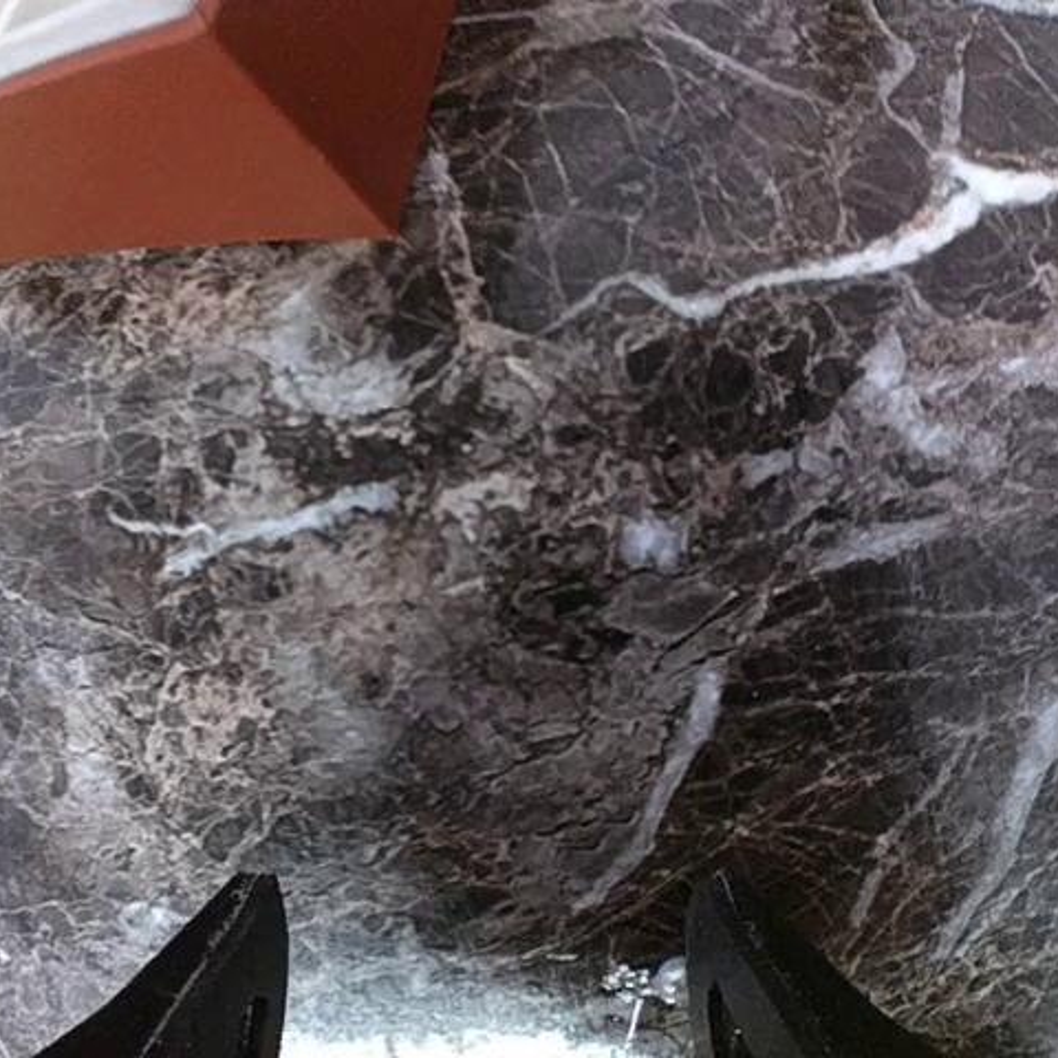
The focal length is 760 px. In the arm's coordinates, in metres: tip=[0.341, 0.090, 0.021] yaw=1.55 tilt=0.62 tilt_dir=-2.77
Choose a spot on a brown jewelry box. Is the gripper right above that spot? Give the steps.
Brown jewelry box: at (252, 120)
Where the gripper would land: (508, 885)
Error right in the picture ≈ -0.023 m
Error up in the picture ≈ 0.104 m
Picture right, in the arm's axes = (cos(yaw), sin(yaw)) = (cos(1.55), sin(1.55)) = (0.021, 1.000)
Picture up, in the arm's axes = (-sin(yaw), cos(yaw)) = (-1.000, 0.021)
Move = error right × picture right + error up × picture up = -0.023 × (0.021, 1.000) + 0.104 × (-1.000, 0.021) = (-0.104, -0.021) m
Target = tip + move = (0.341, 0.090) + (-0.104, -0.021) = (0.237, 0.069) m
Distance to move = √((-0.104)² + (-0.021)²) = 0.106 m
Lined up (within 0.02 m)? 0.106 ≥ 0.02, so no
